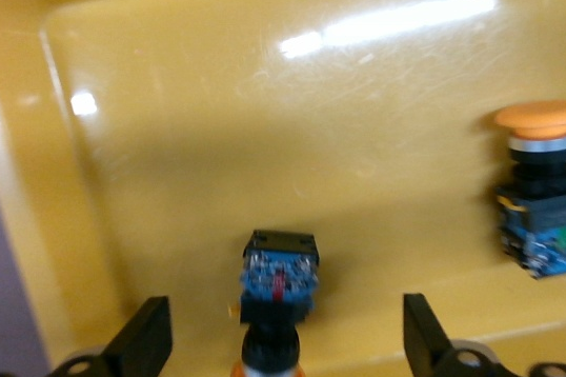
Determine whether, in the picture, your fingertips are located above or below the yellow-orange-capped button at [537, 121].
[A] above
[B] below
B
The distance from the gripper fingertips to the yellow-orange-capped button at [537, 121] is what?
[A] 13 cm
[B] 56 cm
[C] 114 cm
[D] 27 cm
A
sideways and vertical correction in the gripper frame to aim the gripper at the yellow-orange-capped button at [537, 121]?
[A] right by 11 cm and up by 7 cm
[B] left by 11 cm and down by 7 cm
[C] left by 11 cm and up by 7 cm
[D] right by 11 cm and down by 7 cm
A
